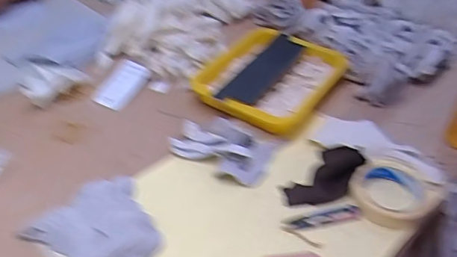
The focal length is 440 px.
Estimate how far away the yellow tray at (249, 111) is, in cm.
78.9
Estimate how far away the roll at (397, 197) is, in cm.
60.9
